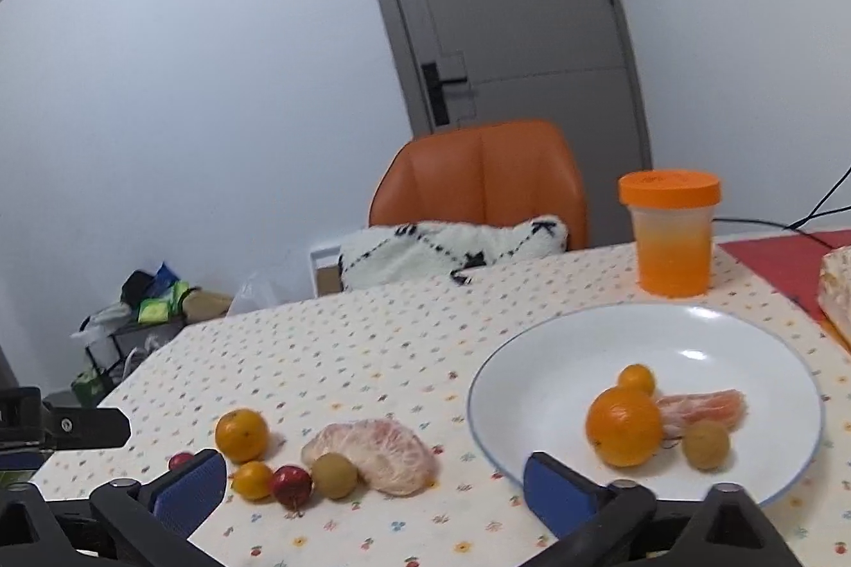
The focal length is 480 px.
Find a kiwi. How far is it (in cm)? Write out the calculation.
Position in the image: (334, 476)
Opposite edges: (317, 459), (350, 492)
Size in the image = sqrt((350 - 317)**2 + (492 - 459)**2) = 47 px
True size ~ 2.7 cm
Depth = focal length * true size / size in the image = 480 * 2.7 / 47 = 27.6 cm
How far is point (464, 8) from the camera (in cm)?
137.0
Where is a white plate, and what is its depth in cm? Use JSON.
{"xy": [531, 395], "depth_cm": 28.8}
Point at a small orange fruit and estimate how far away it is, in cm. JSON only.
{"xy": [623, 420], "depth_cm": 20.8}
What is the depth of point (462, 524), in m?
0.23
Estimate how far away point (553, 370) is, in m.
0.30
